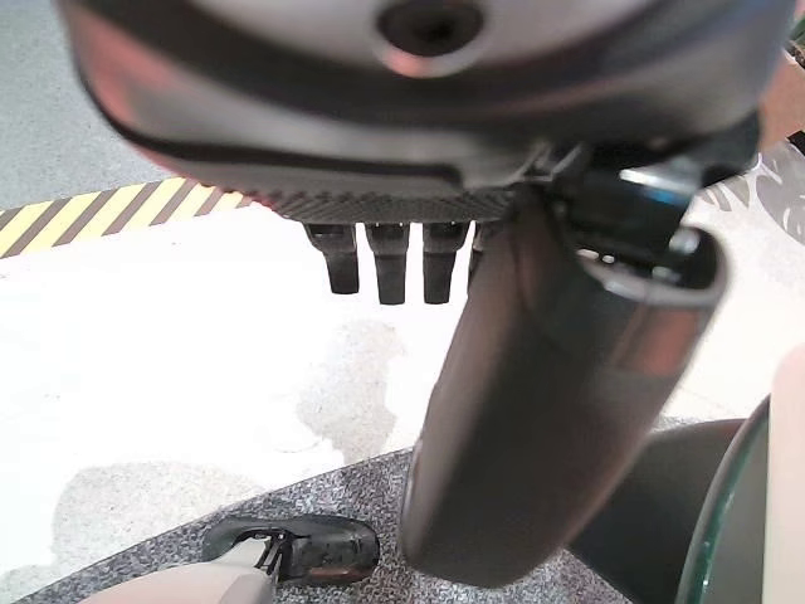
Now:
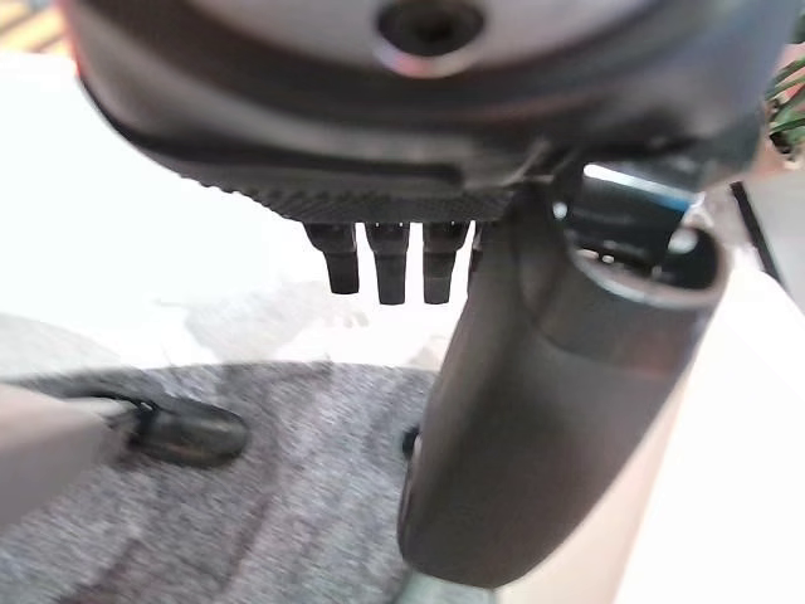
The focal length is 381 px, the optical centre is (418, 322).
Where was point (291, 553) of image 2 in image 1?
out of view
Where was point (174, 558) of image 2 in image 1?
out of view
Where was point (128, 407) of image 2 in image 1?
[269, 542]
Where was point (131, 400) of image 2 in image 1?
[268, 534]
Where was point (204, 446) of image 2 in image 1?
[340, 561]
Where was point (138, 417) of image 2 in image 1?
[281, 552]
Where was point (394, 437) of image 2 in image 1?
hidden
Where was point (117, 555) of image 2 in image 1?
out of view
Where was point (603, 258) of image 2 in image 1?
on the gripper
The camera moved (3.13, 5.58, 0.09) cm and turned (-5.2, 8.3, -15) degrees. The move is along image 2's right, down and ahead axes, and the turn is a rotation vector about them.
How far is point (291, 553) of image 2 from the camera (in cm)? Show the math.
Match in image 1: out of view, so can't triangulate
Estimated depth ≈ 48.4 cm
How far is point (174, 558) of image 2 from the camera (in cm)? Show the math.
Match in image 1: out of view, so can't triangulate
Estimated depth ≈ 44.5 cm
